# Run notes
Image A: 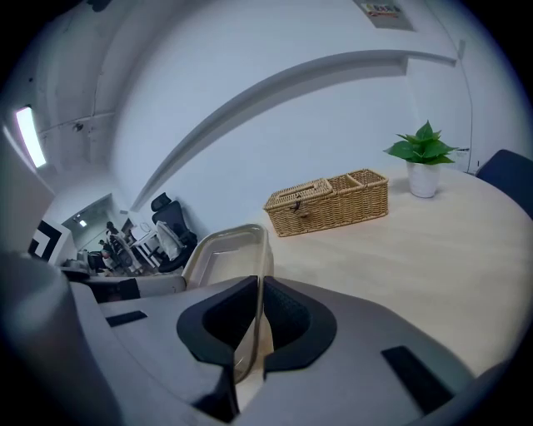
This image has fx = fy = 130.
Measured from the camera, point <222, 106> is 29.6 inches away.
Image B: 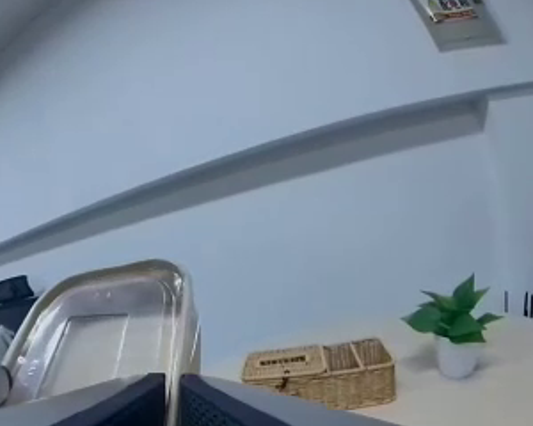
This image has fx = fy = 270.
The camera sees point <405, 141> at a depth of 49.2 inches.
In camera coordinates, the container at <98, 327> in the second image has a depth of 4.8 inches.
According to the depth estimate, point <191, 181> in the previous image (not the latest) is 52.7 inches from the camera.
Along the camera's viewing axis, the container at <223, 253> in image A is 6.2 inches out.
